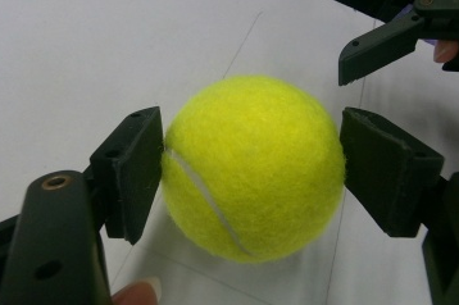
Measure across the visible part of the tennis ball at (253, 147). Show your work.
Real size: about 5.5 cm
Edge pixels: (253, 76), (253, 262)
Size in pixels = 262 - 76 = 186 px
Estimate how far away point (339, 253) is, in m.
0.143
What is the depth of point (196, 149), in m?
0.071
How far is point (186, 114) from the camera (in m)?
0.078
